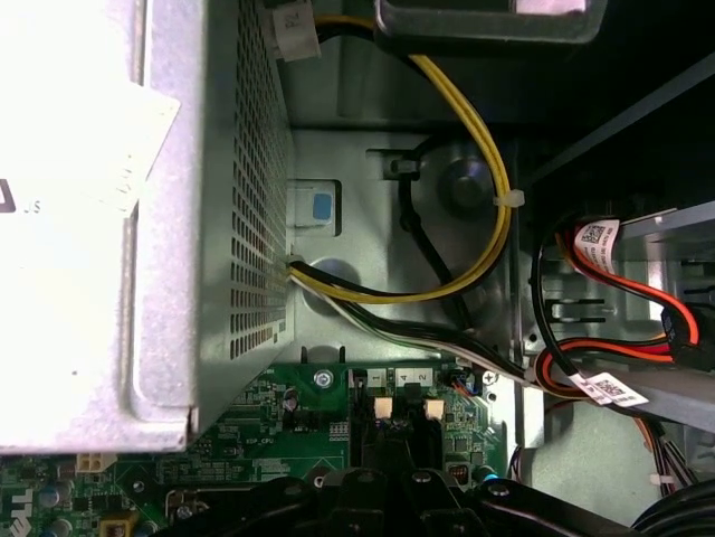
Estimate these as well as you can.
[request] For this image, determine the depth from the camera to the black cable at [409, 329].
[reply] 0.193 m.
